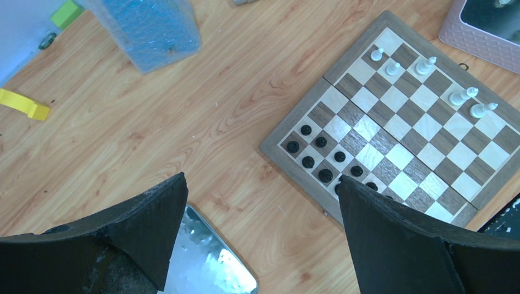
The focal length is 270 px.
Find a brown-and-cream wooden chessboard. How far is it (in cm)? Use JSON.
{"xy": [436, 156], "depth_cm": 37.3}
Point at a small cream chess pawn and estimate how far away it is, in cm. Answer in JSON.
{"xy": [479, 109], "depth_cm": 37.0}
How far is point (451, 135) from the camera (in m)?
0.37
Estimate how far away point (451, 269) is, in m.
0.06
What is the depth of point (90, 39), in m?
0.46
